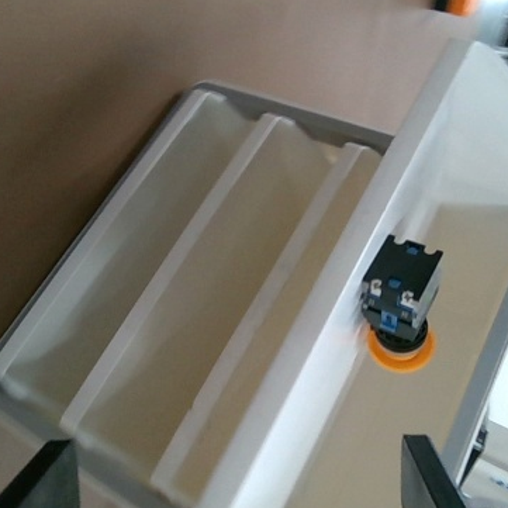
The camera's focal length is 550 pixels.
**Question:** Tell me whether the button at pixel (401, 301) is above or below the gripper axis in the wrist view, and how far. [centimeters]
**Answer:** Up by 2.4cm.

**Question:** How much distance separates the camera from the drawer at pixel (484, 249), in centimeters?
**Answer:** 36.1cm.

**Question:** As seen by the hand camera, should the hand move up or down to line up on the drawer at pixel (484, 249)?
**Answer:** Up.

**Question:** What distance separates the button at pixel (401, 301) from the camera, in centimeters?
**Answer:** 26.6cm.

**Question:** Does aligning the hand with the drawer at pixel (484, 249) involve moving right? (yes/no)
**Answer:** Yes.

